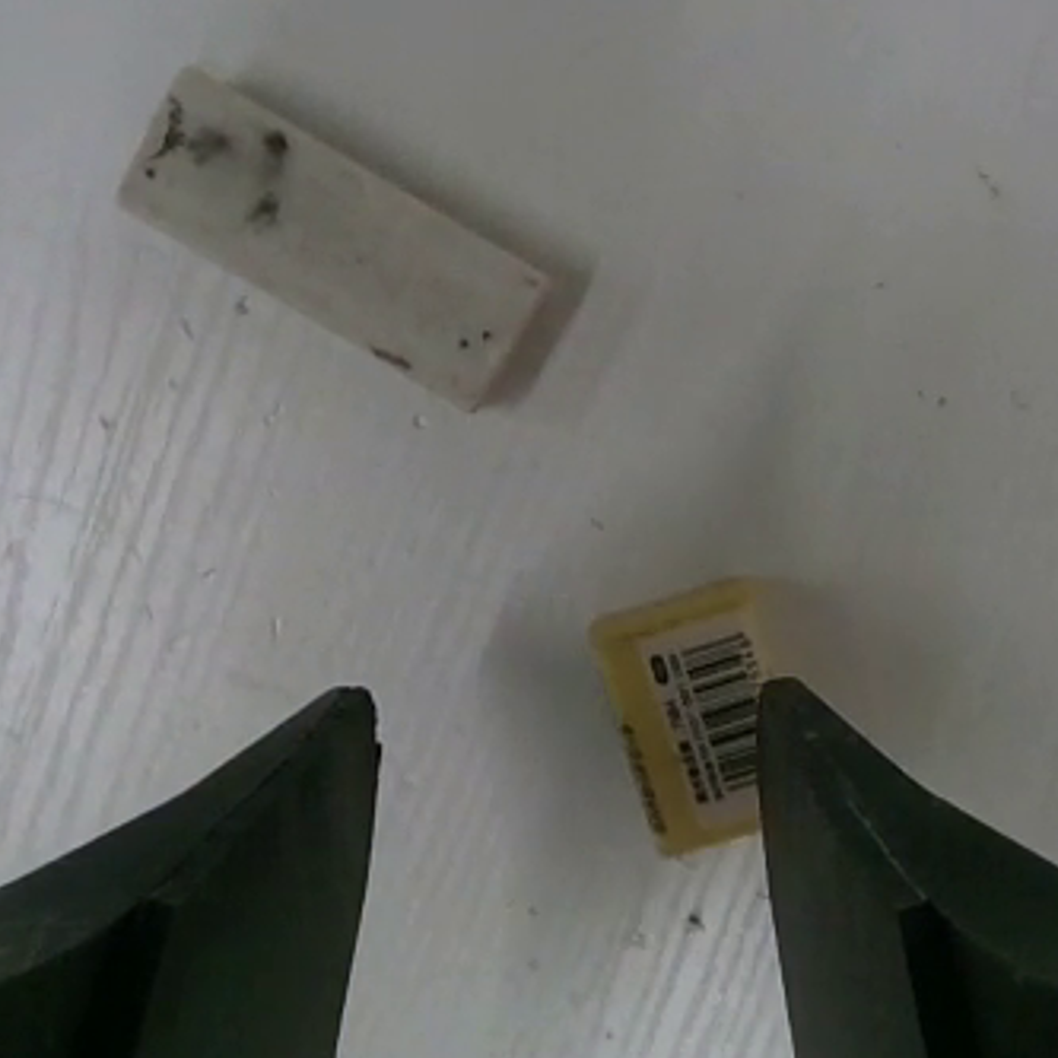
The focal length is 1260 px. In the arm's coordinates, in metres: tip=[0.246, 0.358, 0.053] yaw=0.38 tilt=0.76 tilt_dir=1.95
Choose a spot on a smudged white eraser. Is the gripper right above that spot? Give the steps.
Smudged white eraser: pixel (335, 236)
Going straight down, the gripper lands at: (574, 666)
Error right in the picture ~ -0.030 m
Error up in the picture ~ 0.058 m
Picture right, in the arm's axes = (cos(yaw), sin(yaw)) = (cos(0.38), sin(0.38)) = (0.929, 0.371)
Picture up, in the arm's axes = (-sin(yaw), cos(yaw)) = (-0.371, 0.929)
Move = error right * picture right + error up * picture up = -0.030 * (0.929, 0.371) + 0.058 * (-0.371, 0.929) = (-0.049, 0.043) m
Goal = tip + move = (0.246, 0.358) + (-0.049, 0.043) = (0.197, 0.401) m
Distance to move = sqrt((-0.049)**2 + 0.043**2) = 0.065 m
Lined up (within 0.02 m)? 0.065 >= 0.02, so no
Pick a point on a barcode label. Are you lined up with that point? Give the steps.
Barcode label: pixel (684, 710)
Going straight down, the gripper lands at: (574, 666)
Error right in the picture ~ 0.015 m
Error up in the picture ~ -0.003 m
Picture right, in the arm's axes = (cos(yaw), sin(yaw)) = (cos(0.38), sin(0.38)) = (0.929, 0.371)
Picture up, in the arm's axes = (-sin(yaw), cos(yaw)) = (-0.371, 0.929)
Move = error right * picture right + error up * picture up = 0.015 * (0.929, 0.371) + (-0.003) * (-0.371, 0.929) = (0.015, 0.003) m
Goal = tip + move = (0.246, 0.358) + (0.015, 0.003) = (0.261, 0.361) m
Distance to move = sqrt(0.015**2 + 0.003**2) = 0.015 m
Lined up (within 0.02 m)? 0.015 < 0.02, so yes
